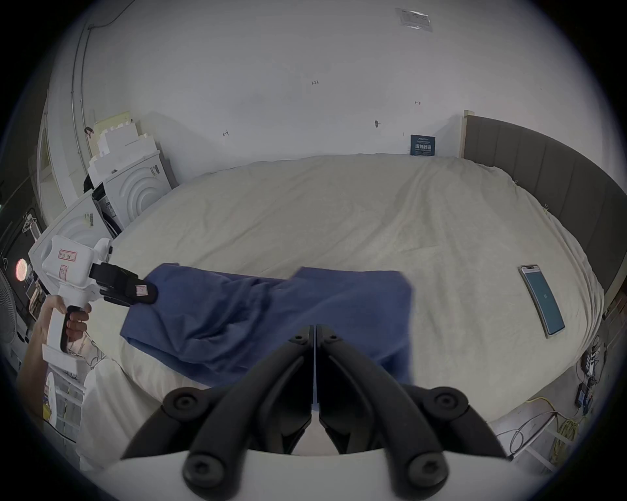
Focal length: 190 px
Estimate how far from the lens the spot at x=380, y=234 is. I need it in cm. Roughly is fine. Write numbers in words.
Thirty-four centimetres

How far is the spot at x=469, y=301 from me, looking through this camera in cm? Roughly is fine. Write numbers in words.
Twenty-one centimetres

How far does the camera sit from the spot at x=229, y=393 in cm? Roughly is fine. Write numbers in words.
Five centimetres

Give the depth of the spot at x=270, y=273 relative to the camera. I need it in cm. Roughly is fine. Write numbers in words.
Thirty-one centimetres

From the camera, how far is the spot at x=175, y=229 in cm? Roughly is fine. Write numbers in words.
Fifty centimetres

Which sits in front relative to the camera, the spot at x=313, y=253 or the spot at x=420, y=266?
The spot at x=420, y=266

